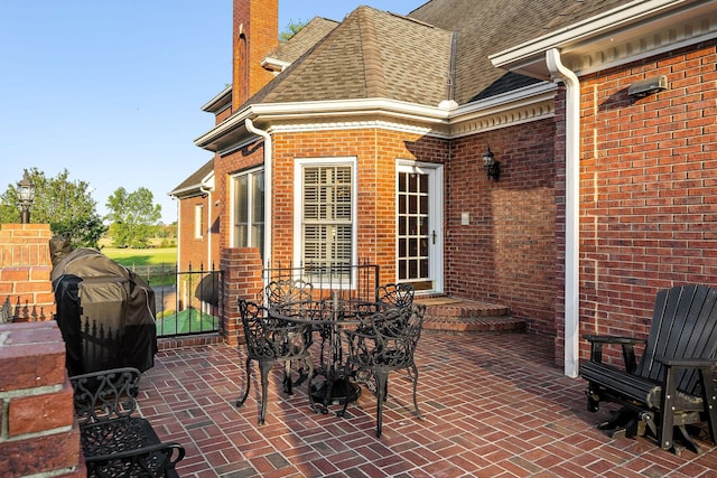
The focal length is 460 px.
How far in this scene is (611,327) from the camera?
464 cm

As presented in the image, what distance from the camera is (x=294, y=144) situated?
7848 millimetres

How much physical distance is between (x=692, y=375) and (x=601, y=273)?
4.92ft

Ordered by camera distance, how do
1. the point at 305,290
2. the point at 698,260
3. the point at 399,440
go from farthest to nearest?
the point at 305,290, the point at 698,260, the point at 399,440

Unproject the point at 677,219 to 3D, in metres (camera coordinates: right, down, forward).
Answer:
(2.89, -0.17, 4.16)

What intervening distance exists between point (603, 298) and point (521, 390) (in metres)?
1.29

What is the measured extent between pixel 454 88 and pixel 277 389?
6.53 m

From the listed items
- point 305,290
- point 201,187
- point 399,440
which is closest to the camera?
point 399,440

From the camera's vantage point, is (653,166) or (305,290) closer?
(653,166)

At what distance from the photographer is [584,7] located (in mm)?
4891

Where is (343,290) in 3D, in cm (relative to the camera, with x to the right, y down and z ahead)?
(-25, 86, 762)

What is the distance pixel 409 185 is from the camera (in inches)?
318

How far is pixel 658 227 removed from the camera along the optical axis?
14.1ft

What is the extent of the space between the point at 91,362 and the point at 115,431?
2043 millimetres

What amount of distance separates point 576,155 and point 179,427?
15.1ft

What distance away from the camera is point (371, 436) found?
11.2 feet

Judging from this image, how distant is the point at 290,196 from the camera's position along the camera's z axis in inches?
310

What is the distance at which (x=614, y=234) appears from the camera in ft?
15.2

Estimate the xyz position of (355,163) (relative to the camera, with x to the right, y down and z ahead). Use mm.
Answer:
(-47, -1254, 7652)

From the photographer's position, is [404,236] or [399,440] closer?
[399,440]

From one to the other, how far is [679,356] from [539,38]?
3.28 m

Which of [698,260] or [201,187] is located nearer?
[698,260]

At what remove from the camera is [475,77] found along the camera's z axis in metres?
8.45
